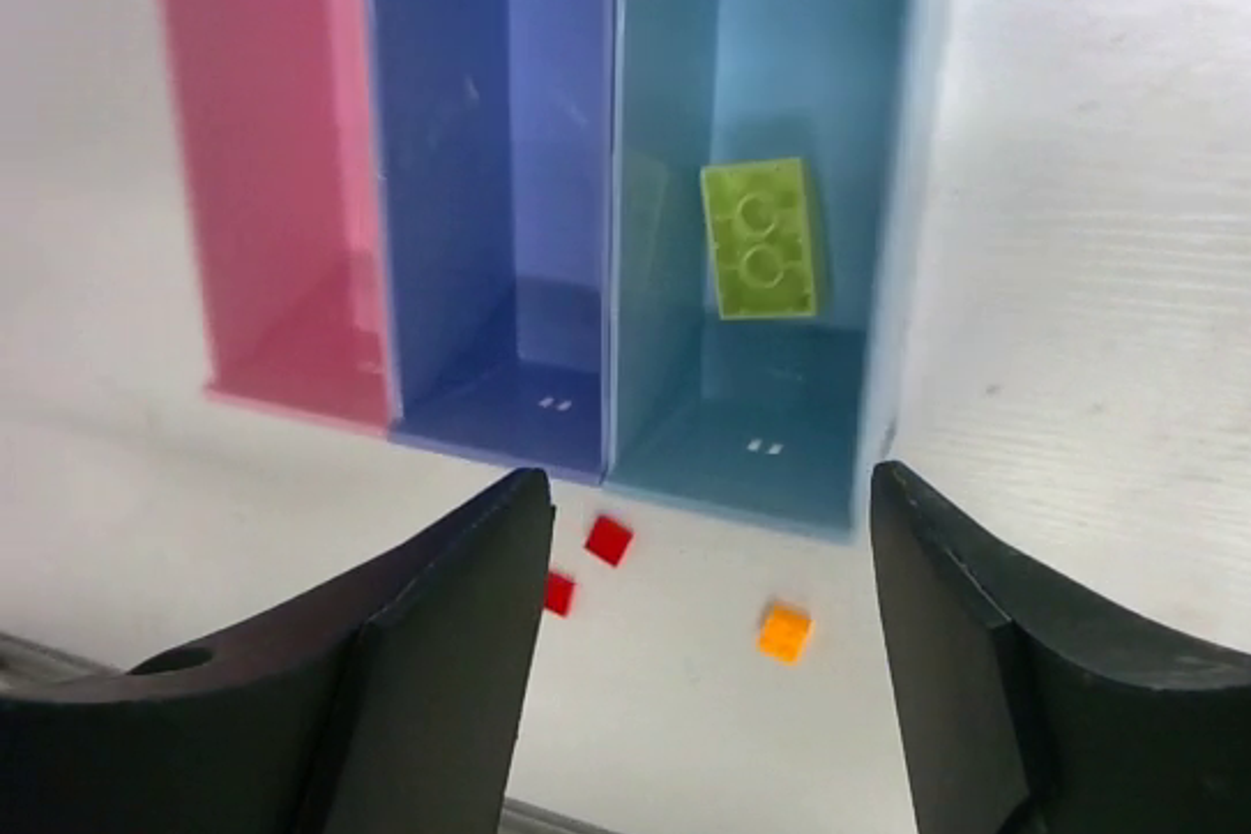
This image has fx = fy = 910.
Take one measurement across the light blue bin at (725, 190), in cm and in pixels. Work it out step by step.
Physical size ~ 7.8 cm
Edge pixels: (619, 186), (914, 198)
Size in pixels = sqrt((914 - 619)**2 + (198 - 186)**2) = 295 px
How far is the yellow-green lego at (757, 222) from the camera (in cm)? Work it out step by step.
Physical size ~ 4.7 cm
Edge pixels: (752, 161), (766, 315)
Size in pixels = sqrt((766 - 752)**2 + (315 - 161)**2) = 155 px
Depth = focal length * physical size / size in pixels = 910 * 4.7 / 155 = 27.6 cm
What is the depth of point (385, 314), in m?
0.27
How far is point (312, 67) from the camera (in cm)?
32.1
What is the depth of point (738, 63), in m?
0.28
